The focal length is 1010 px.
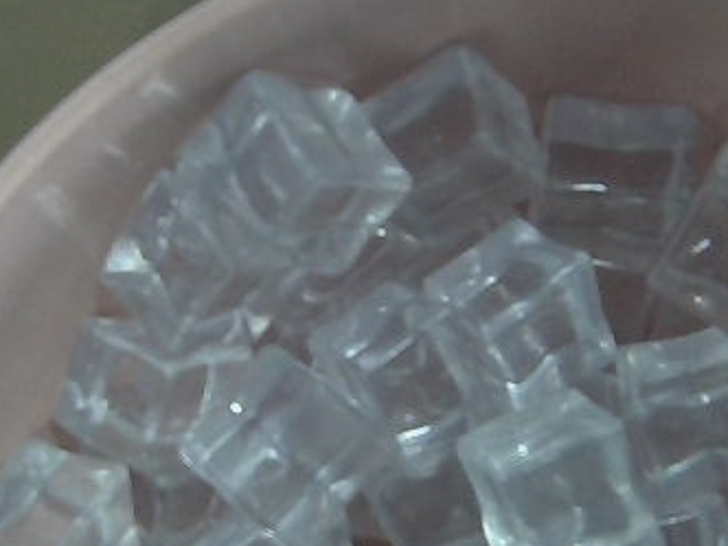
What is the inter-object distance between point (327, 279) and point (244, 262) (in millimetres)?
14

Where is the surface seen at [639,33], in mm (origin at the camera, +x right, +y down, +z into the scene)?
(40, -35, 154)

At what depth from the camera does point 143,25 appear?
0.233 meters

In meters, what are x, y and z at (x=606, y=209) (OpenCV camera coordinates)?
(0.040, -0.010, 0.171)

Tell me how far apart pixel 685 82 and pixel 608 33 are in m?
0.016

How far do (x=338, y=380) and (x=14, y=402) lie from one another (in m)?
0.052

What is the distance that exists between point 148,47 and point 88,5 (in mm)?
113

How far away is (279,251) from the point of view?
0.512 feet

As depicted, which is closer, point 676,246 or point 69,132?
point 69,132

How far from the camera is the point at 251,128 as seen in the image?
14.7 cm

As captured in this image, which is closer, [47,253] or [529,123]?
[47,253]

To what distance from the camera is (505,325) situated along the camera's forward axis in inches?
6.65

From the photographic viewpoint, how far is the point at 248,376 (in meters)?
0.162

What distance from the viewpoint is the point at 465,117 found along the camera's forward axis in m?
0.161

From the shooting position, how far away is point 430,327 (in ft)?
0.548

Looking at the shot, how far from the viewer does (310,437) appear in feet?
0.544

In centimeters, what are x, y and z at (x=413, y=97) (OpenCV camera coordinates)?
(0.7, -2.7, 15.8)

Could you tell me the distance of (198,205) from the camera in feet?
0.493

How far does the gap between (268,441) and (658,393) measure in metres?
0.063

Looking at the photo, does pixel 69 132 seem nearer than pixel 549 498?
Yes
